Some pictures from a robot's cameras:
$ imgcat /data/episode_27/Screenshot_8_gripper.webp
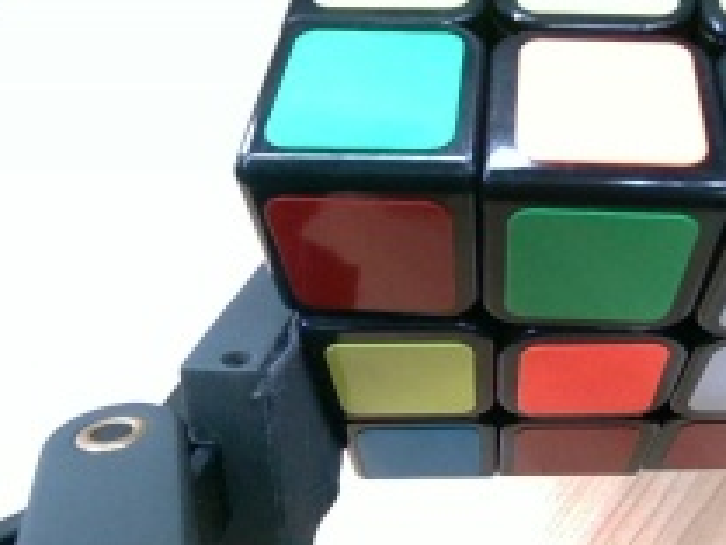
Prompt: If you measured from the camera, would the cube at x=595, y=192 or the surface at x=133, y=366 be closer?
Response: The cube at x=595, y=192.

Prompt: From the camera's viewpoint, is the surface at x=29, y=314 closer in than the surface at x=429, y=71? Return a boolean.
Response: False

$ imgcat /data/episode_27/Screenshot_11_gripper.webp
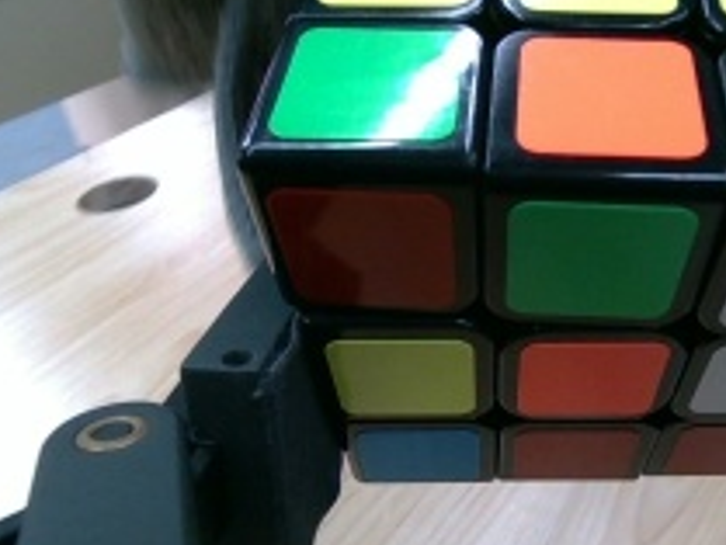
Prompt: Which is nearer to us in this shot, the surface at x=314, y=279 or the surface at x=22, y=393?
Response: The surface at x=314, y=279.

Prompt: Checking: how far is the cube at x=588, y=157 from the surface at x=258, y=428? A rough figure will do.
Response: Approximately 4 centimetres.

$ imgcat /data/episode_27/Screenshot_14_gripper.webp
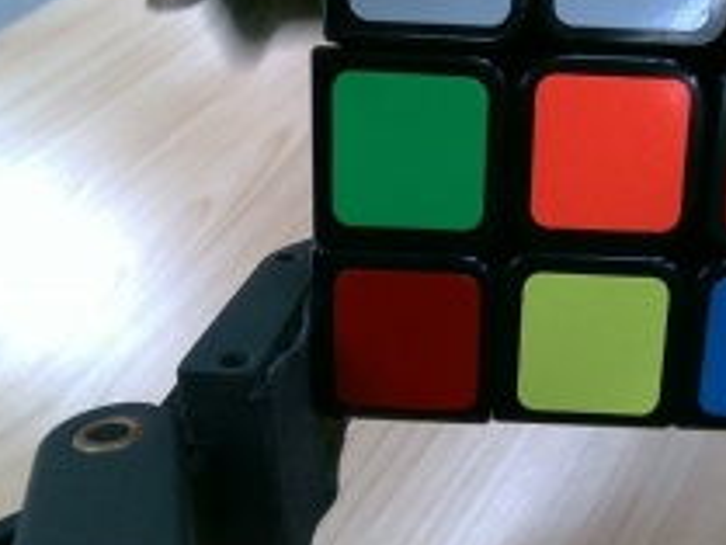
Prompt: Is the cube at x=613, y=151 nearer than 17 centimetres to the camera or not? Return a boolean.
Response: True

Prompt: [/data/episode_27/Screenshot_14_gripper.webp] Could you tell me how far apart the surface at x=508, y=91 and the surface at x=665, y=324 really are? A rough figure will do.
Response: Approximately 3 centimetres.

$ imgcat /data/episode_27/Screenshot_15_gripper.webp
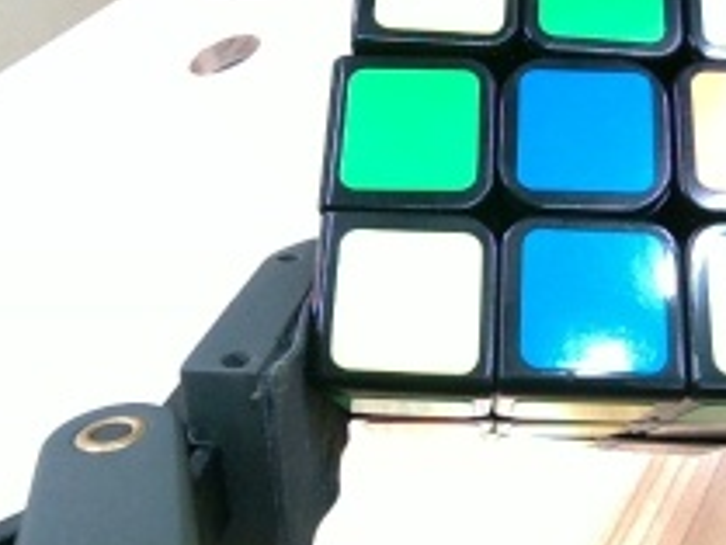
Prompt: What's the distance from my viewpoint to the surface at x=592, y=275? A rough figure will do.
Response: Approximately 8 centimetres.

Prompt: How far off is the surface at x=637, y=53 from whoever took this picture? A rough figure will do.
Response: Approximately 9 centimetres.

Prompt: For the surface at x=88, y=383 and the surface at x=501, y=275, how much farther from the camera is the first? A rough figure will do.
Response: Approximately 23 centimetres.

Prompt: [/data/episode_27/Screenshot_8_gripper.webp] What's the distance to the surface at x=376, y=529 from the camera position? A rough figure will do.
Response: Approximately 19 centimetres.

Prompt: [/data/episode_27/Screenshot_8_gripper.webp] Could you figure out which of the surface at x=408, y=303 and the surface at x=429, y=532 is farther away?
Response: The surface at x=429, y=532.

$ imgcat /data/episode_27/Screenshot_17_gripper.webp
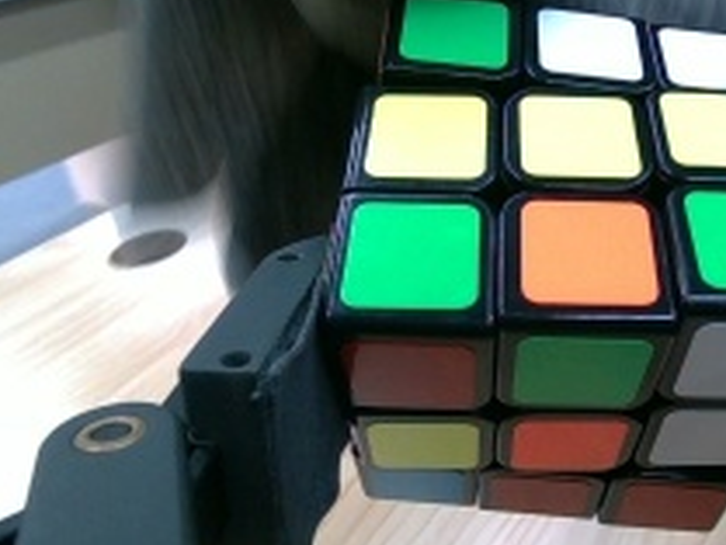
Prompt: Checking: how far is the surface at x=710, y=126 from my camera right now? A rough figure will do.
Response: Approximately 9 centimetres.

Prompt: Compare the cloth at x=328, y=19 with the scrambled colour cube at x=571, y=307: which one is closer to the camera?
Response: The scrambled colour cube.

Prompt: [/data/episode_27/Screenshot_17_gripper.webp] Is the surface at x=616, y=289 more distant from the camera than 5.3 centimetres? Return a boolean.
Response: True

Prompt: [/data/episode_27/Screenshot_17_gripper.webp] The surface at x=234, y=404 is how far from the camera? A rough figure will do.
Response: Approximately 7 centimetres.

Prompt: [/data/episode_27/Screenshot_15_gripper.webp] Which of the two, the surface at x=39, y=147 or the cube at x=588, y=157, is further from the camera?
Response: The surface at x=39, y=147.

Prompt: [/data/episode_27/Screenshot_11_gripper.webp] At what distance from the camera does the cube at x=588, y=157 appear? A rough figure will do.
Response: Approximately 5 centimetres.

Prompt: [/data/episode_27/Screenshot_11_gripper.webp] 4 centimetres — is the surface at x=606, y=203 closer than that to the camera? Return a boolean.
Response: False

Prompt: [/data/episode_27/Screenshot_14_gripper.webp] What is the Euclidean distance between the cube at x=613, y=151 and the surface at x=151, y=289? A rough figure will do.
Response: Approximately 23 centimetres.

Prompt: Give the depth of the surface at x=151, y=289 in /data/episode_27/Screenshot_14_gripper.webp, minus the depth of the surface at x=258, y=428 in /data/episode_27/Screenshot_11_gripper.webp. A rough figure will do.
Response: 22 centimetres.

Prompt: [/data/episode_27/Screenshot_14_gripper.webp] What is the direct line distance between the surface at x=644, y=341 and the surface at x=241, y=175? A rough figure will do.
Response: Approximately 26 centimetres.

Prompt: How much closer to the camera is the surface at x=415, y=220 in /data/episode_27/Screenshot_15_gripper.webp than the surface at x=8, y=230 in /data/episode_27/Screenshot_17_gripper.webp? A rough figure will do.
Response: 210 centimetres.

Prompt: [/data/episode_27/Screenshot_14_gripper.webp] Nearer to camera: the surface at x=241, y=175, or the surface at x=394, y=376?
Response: The surface at x=394, y=376.

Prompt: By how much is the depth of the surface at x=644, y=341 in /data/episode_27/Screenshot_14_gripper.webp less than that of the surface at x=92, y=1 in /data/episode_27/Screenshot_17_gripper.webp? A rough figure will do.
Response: 170 centimetres.

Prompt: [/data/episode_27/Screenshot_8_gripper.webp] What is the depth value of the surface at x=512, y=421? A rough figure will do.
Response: Approximately 9 centimetres.

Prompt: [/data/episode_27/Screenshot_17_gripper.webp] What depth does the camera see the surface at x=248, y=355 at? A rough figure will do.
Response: Approximately 8 centimetres.

